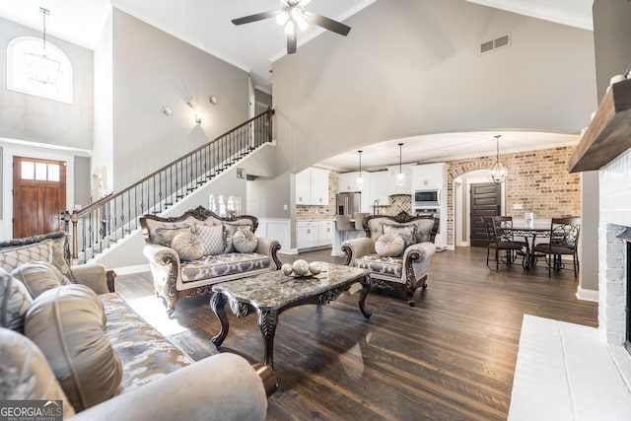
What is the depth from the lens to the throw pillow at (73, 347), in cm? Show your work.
Edge pixels: (47, 290), (102, 402)
Physical size parallel to the image plane ~ 33.2 cm
Size in the image = sqrt((102 - 47)**2 + (402 - 290)**2) = 125 px
Focal length ~ 270 px
Distance = focal length * physical size / size in the image = 270 * 33.2 / 125 = 71.7 cm
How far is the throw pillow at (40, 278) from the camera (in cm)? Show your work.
Edge pixels: (11, 272), (70, 282)
Physical size parallel to the image plane ~ 23.5 cm
Size in the image = sqrt((70 - 11)**2 + (282 - 272)**2) = 60 px
Distance = focal length * physical size / size in the image = 270 * 23.5 / 60 = 105.8 cm
